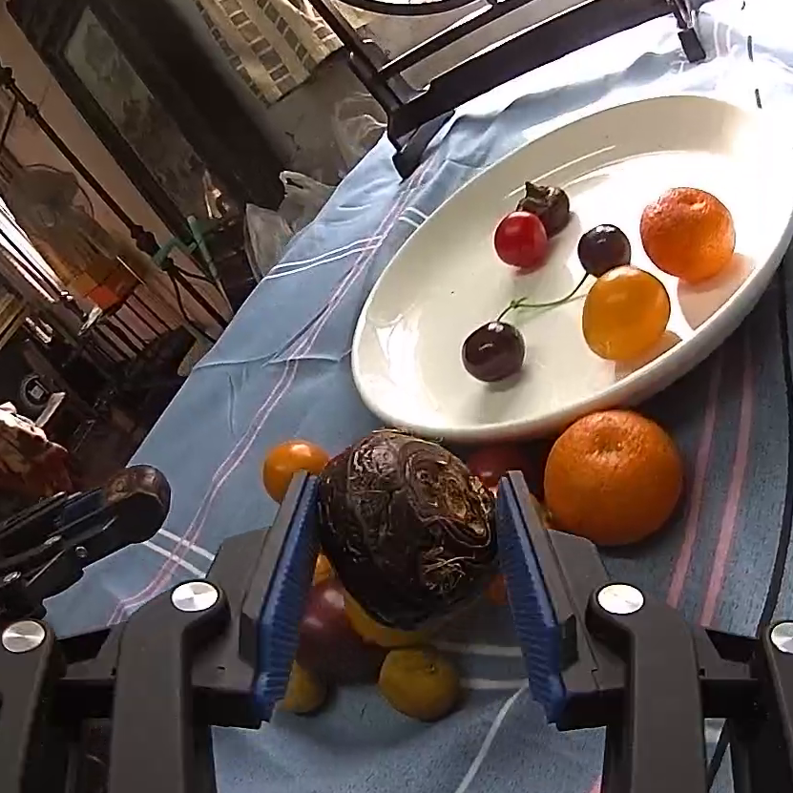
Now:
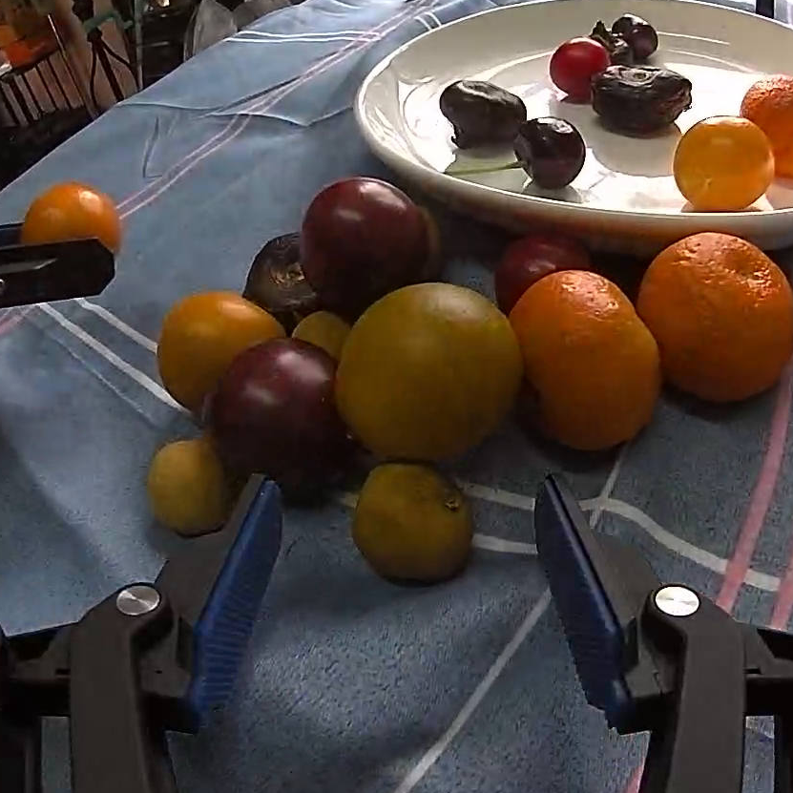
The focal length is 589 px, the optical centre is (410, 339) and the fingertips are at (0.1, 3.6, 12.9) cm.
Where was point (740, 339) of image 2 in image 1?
[608, 506]
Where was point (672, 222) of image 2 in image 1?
[571, 411]
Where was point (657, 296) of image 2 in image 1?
[550, 489]
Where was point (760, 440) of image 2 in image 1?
[671, 563]
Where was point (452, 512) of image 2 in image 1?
[434, 673]
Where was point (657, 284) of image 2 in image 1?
[549, 479]
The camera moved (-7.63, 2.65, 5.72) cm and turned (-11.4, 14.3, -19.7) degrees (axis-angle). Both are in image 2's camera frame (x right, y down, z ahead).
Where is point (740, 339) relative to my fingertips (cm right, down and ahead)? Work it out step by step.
Same point in image 1: (608, 506)
Lens distortion: too large to triangulate
Depth by eye ≈ 12.6 cm
Right of the camera ≈ 8.0 cm
Down from the camera ≈ 0.0 cm
From the fingertips = (right, down, depth) − fingertips = (8.0, 0.0, 12.6) − (0.1, 3.6, 12.9) = (7.9, -3.6, -0.3) cm
Between the fingers? no
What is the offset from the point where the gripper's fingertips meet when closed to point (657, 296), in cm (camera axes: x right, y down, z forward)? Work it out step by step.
Same point in image 1: (550, 489)
Lens distortion: large, but it has little effect on this depth
Corrected for the turn = (550, 489) rotated by (11.4, -14.3, 19.7) degrees = (365, 380)
Parallax in x = 365 − 657 = -292 px
Pixels from centre = 365 − 410 = -45 px
Depth = (focal length × move right − pixels from centre × move ahead) / parallax = (589 × (-7.63) − (-45) × 5.72) / (-292) = (-4494.07 − (-257.4)) / (-292) = -4236.67 / (-292) = 14.5 cm
Right of the camera ≈ 6.5 cm
Down from the camera ≈ -1.1 cm
From the fingertips = (right, down, depth) − fingertips = (6.5, -1.1, 14.5) − (0.1, 3.6, 12.9) = (6.4, -4.7, 1.6) cm
Between the fingers? no
